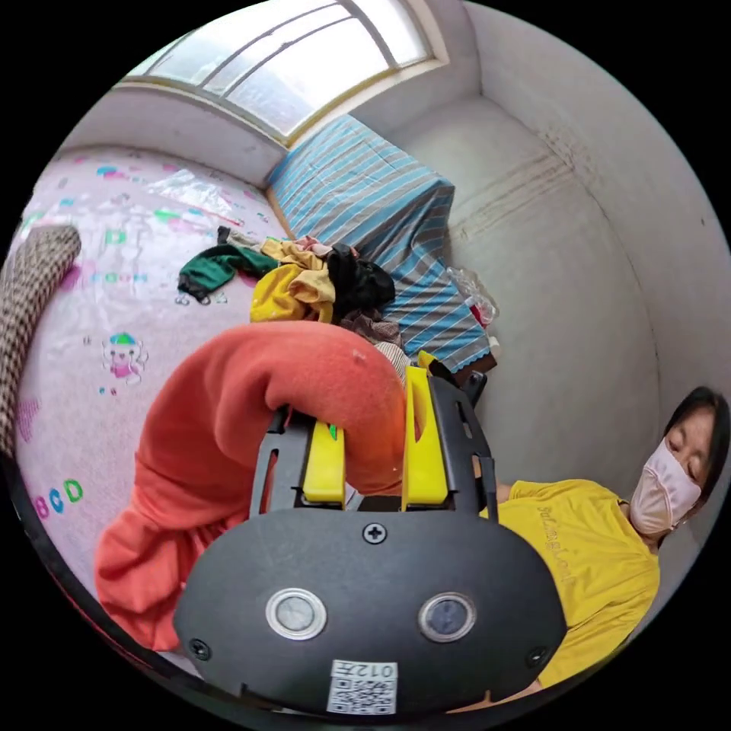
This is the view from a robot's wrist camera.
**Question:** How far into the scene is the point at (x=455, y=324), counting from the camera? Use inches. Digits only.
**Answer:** 67.2

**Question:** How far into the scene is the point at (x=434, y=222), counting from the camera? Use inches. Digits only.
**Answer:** 64.0

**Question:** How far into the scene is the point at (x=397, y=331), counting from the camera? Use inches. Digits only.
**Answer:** 71.4

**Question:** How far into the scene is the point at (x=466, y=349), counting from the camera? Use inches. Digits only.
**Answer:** 67.4

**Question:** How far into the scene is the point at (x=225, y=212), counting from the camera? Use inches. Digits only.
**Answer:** 46.5

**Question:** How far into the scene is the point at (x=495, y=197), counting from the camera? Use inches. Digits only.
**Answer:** 66.7

